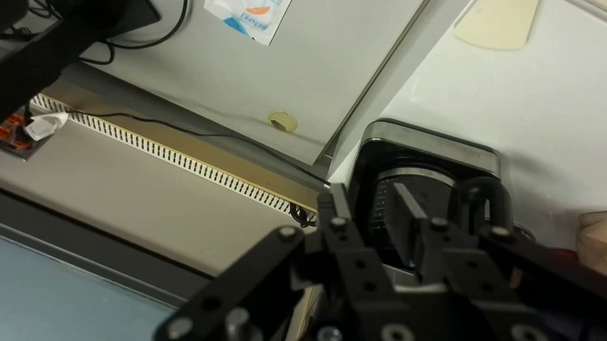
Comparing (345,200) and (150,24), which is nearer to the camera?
(345,200)

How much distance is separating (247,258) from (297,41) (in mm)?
636

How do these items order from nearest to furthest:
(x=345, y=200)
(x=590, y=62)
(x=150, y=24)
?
(x=345, y=200), (x=590, y=62), (x=150, y=24)

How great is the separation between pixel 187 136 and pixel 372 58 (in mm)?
459

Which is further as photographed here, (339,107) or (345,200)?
(339,107)

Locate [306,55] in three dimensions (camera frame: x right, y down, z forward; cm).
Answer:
(0.4, -23.2, 69.0)

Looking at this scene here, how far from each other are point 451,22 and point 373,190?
0.240 metres

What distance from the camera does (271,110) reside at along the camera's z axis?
81.8 cm

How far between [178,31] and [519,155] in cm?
68.5

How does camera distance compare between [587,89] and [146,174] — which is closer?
[587,89]

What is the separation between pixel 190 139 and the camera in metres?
0.823

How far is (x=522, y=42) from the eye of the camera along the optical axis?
1.286ft

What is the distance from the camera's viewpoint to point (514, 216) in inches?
23.90

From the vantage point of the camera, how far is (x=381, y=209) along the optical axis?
18.48 inches

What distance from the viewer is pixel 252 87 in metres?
0.786

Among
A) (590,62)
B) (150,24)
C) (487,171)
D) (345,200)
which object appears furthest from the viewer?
(150,24)

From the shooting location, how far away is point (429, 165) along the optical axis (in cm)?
48.7

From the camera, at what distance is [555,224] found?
0.590 metres

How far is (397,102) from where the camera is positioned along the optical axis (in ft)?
1.657

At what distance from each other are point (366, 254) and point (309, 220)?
723mm

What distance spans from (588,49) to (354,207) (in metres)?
0.326

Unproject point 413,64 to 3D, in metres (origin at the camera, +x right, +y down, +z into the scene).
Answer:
(0.150, -0.148, 0.481)

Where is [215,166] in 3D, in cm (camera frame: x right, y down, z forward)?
(-20.5, -1.1, 79.5)
